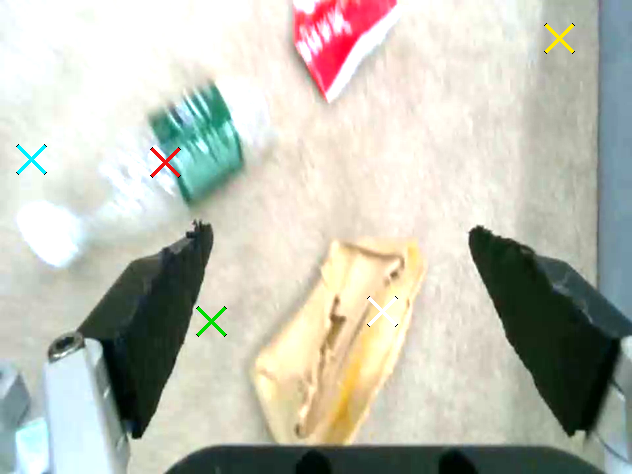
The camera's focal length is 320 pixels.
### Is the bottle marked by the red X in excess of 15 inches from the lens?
No.

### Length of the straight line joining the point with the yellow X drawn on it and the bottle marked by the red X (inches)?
24.0 inches.

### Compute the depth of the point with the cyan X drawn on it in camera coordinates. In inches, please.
9.7 inches.

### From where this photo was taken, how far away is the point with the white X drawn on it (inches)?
10.7 inches.

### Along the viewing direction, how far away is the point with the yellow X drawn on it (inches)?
20.2 inches.

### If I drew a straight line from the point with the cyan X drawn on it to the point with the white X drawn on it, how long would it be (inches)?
11.6 inches.

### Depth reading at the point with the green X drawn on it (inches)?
10.2 inches.

